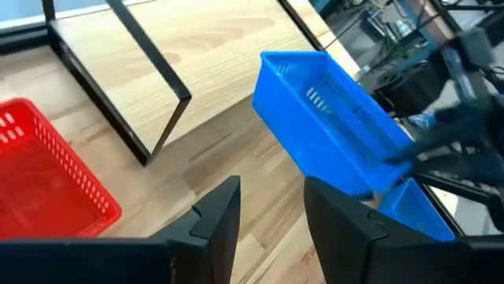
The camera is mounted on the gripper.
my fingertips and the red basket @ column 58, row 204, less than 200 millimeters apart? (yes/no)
no

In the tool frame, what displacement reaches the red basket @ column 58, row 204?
225 millimeters to the left; 101 millimeters down; 140 millimeters forward

